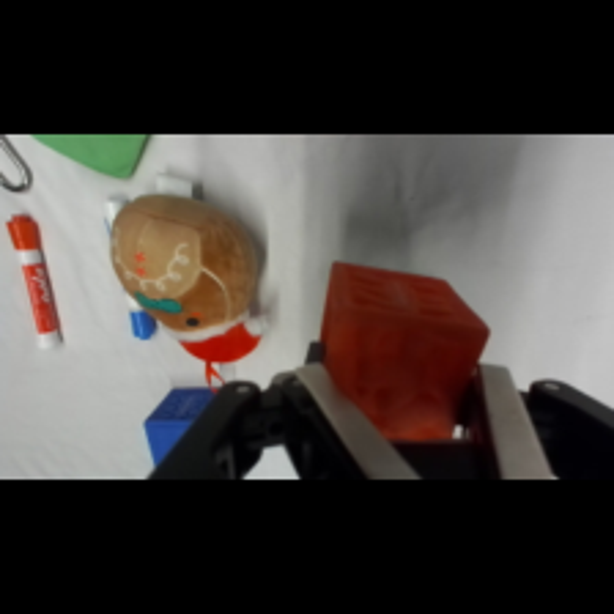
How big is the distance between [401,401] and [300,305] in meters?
0.17

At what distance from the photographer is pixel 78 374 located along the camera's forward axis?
1.092 ft

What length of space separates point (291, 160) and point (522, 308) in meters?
0.22

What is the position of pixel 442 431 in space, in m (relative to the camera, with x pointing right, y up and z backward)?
(0.051, -0.046, -0.125)

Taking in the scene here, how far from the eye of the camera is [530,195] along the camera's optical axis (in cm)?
24.3

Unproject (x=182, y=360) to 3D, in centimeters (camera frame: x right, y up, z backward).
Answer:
(-12.0, -4.7, -31.6)

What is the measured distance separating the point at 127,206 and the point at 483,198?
0.25 metres

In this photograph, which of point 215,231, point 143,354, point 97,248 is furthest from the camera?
point 143,354

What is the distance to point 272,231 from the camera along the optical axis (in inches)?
10.57

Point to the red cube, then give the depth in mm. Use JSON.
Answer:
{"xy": [401, 349], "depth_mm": 114}

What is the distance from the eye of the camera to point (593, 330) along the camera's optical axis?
10.61 inches

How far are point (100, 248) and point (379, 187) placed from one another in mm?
240

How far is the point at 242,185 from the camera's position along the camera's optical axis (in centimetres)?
25.9

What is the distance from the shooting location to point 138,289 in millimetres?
216

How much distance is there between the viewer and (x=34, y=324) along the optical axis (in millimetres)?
301

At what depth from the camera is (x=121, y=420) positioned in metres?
0.35

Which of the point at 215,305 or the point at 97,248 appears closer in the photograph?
the point at 215,305

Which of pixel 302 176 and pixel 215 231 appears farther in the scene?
pixel 302 176
